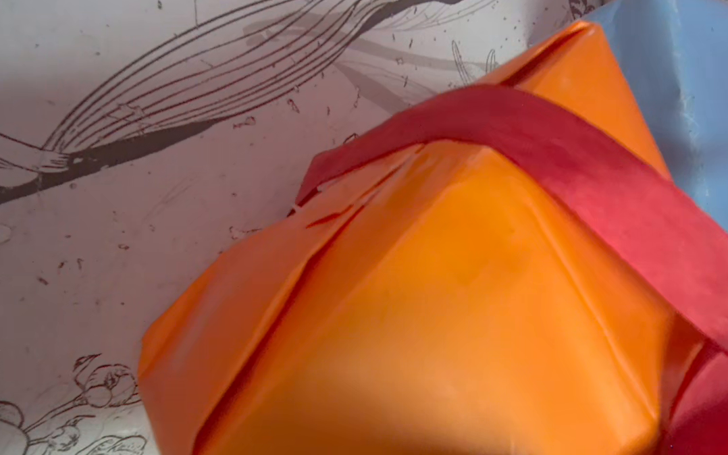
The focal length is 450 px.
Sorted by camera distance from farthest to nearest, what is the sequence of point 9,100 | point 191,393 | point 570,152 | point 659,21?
point 659,21 → point 9,100 → point 570,152 → point 191,393

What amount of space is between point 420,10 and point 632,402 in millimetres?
205

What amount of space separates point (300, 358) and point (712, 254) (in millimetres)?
95

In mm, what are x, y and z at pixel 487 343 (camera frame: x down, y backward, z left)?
(22, -87, -24)

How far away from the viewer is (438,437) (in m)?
0.078

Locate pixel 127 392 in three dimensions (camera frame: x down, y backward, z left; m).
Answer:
(0.052, -0.153, 0.079)

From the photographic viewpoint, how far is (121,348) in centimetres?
15.4

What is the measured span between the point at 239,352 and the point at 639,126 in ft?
0.399

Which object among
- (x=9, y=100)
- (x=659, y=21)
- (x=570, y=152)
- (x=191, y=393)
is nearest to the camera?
(x=191, y=393)

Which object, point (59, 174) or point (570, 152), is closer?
point (570, 152)

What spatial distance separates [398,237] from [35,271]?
12.6 cm

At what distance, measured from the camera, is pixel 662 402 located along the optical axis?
11.3cm

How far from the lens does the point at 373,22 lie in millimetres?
229

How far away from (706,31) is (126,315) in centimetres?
29.7

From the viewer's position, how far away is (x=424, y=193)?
0.091 meters

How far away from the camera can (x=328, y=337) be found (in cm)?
7.3

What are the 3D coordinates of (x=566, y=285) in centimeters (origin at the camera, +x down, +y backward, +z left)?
(1.2, -10.0, -4.6)

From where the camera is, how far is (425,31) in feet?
0.803

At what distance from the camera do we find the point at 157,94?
0.173m

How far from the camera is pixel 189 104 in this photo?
0.178m

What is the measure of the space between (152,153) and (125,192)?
0.054ft

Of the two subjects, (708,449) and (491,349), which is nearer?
(491,349)

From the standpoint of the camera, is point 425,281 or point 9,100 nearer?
point 425,281
